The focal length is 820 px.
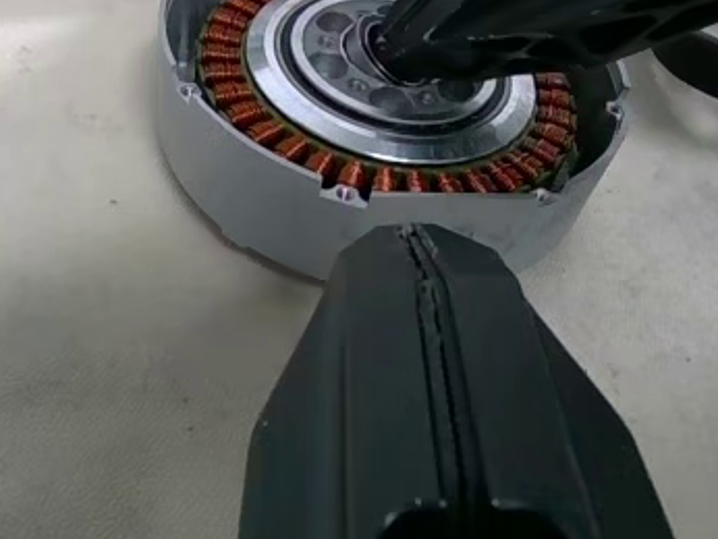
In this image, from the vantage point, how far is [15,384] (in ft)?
0.425

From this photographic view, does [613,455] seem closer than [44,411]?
Yes

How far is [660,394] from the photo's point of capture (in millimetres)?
152

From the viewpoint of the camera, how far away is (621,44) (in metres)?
0.131

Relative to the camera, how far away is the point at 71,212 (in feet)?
0.501

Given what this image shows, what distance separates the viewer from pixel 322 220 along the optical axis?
13.6 centimetres

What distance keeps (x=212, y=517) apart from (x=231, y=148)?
5.7cm

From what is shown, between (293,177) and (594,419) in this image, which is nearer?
(594,419)

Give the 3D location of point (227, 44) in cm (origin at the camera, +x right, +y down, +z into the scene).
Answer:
(-2.7, -4.5, 16.0)

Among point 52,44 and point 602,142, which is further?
point 52,44

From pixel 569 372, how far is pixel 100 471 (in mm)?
78

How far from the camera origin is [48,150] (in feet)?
0.529

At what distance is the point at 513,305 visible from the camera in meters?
0.076

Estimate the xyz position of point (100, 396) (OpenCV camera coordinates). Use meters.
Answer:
(-0.041, 0.020, 0.131)

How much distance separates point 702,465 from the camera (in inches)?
5.67

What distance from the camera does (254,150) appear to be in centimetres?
13.0

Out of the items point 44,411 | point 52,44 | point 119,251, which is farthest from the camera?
point 52,44

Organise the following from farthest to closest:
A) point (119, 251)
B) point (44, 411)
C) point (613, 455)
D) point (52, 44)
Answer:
point (52, 44), point (119, 251), point (44, 411), point (613, 455)

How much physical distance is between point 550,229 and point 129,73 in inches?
3.89

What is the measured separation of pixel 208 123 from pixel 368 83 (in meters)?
0.035

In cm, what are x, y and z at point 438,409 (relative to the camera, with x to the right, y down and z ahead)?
(0.6, 1.1, 6.6)

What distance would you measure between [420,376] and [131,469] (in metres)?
0.072

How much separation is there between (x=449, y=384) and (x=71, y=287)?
94mm
